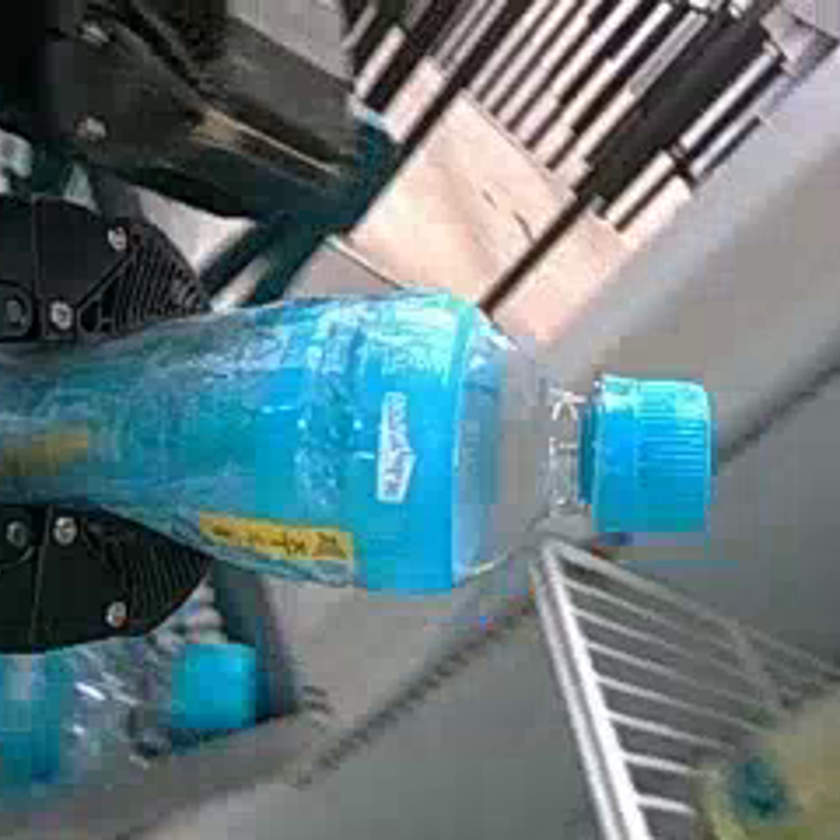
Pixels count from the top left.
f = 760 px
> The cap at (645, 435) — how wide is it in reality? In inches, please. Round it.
~1 inch
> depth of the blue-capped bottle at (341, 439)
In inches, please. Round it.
~5 inches
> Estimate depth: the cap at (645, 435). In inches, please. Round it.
~6 inches
